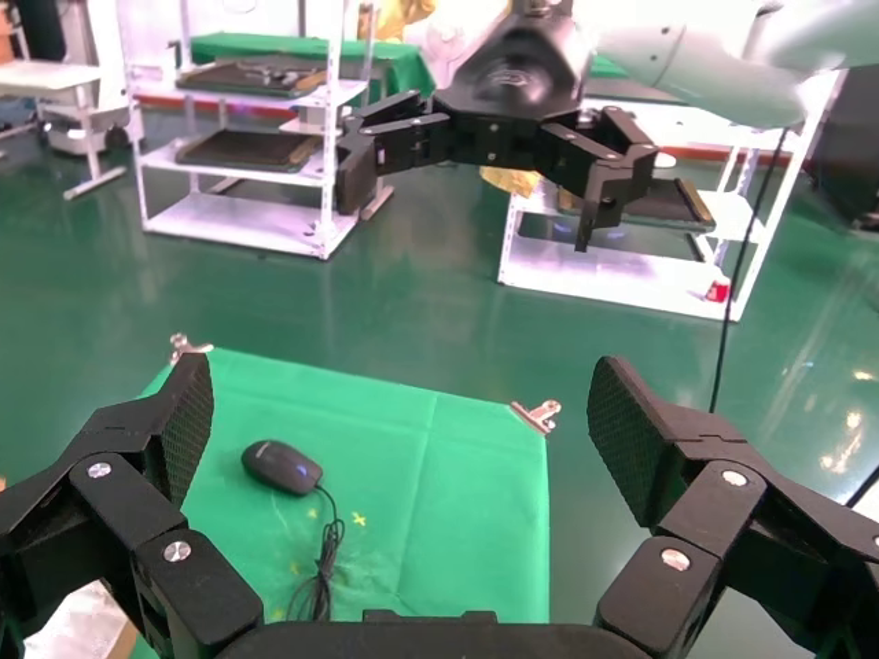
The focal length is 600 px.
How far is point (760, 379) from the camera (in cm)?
173.0
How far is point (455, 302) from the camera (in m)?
2.130
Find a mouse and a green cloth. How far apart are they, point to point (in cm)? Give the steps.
Mouse: at (275, 463), depth ≈ 70.0 cm
Green cloth: at (429, 456), depth ≈ 76.1 cm
Difference across the image ≈ 18.6 cm
Depth difference = 76.1 - 70.0 = 6.1 cm
Straight-line distance = √(difference across the image² + depth difference²) = √(18.6² + 6.1²) = 19.6 cm
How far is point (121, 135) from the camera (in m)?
3.400
